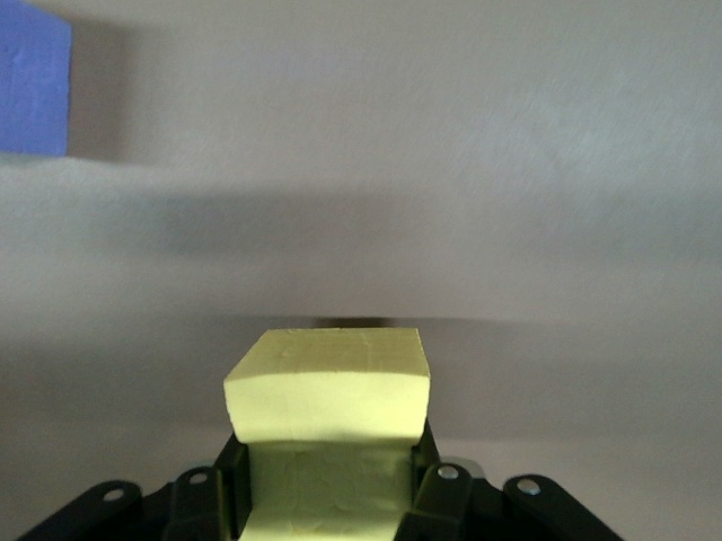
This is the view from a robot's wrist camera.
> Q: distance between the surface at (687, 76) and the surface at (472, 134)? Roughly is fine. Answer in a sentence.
Taking depth into account, the surface at (687, 76) and the surface at (472, 134) are 9 cm apart.
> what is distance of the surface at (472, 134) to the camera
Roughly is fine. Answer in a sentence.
The z-distance from the camera to the surface at (472, 134) is 19 cm.
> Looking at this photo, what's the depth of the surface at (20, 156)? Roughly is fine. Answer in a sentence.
The photo places the surface at (20, 156) at a depth of 21 cm.
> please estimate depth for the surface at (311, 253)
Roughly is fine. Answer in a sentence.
From the look of it, the surface at (311, 253) is 20 cm from the camera.
